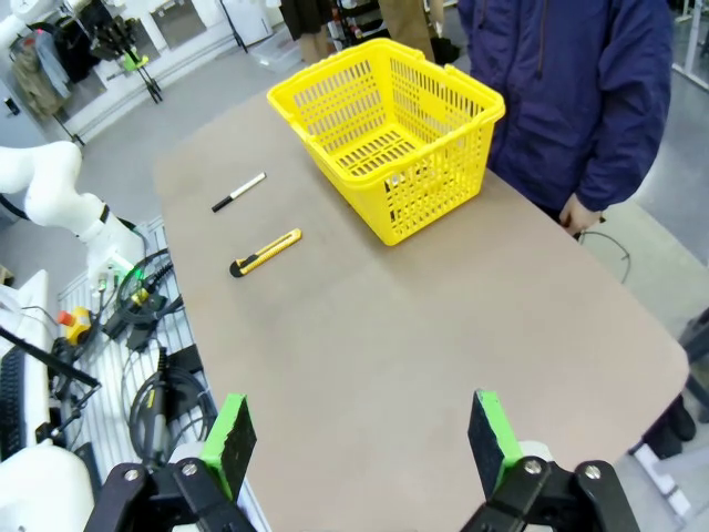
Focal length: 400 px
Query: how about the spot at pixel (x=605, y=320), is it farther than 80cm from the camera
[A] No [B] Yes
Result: [A]
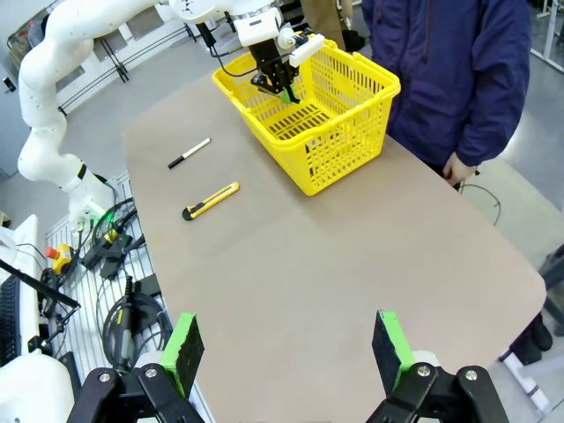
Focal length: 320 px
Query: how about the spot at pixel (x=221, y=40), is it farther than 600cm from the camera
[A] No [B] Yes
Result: [A]
